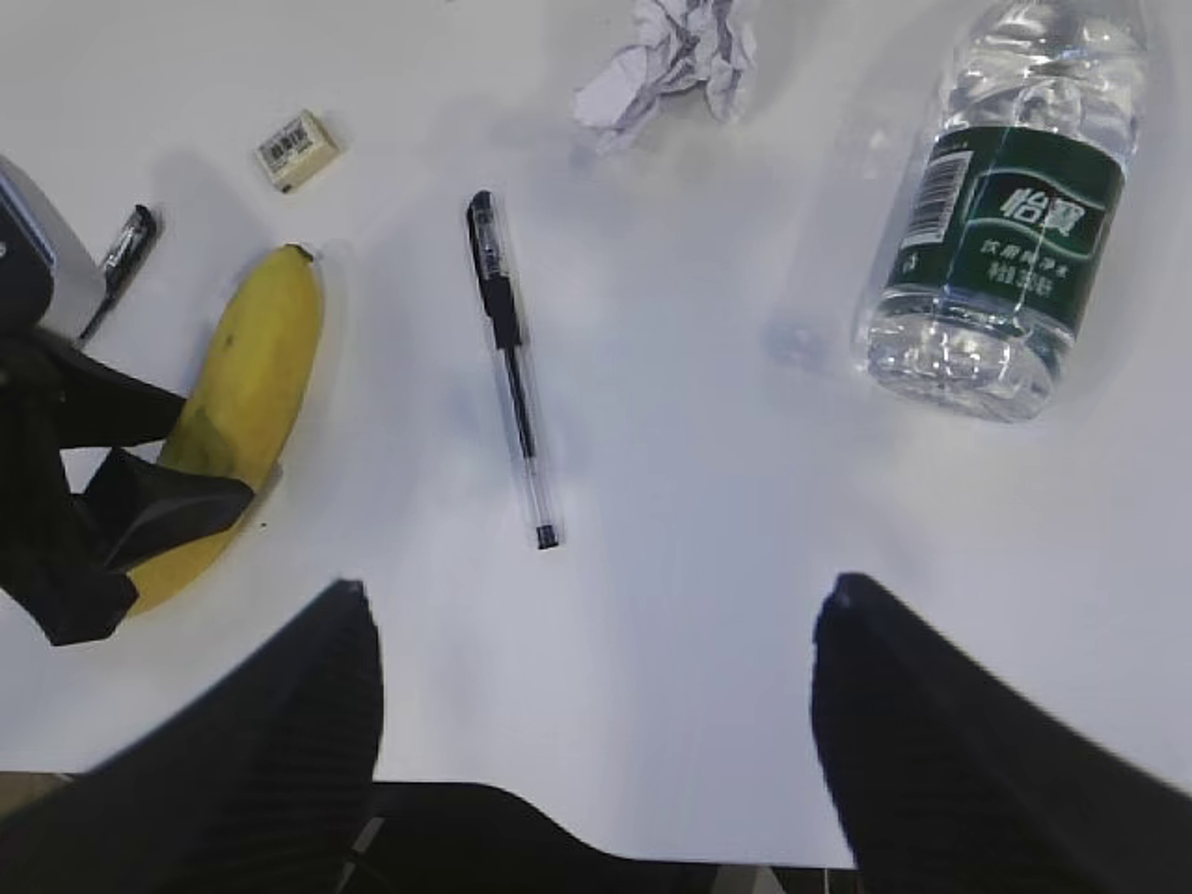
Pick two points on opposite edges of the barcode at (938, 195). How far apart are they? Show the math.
Physical span ≈ 3.1 cm
Edges: (922, 245), (952, 155)
Span in the image = sqrt((952 - 922)^2 + (245 - 155)^2) = 95 px
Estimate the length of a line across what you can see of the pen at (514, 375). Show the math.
Physical span ≈ 14.8 cm
Edges: (476, 197), (552, 546)
Span in the image = sqrt((552 - 476)^2 + (546 - 197)^2) = 357 px
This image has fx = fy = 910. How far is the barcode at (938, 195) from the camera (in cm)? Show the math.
Depth = focal length * physical span / span in the image = 910 * 3.1 / 95 = 29.7 cm
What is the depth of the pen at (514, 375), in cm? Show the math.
Depth = focal length * physical span / span in the image = 910 * 14.8 / 357 = 37.7 cm
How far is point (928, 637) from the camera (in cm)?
9.8
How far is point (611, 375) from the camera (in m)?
0.37
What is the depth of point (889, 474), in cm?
33.3
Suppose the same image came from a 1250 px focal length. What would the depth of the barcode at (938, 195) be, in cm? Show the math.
Depth = focal length * physical span / span in the image = 1250 * 3.1 / 95 = 40.8 cm
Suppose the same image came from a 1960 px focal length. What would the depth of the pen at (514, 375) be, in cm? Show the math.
Depth = focal length * physical span / span in the image = 1960 * 14.8 / 357 = 81.3 cm
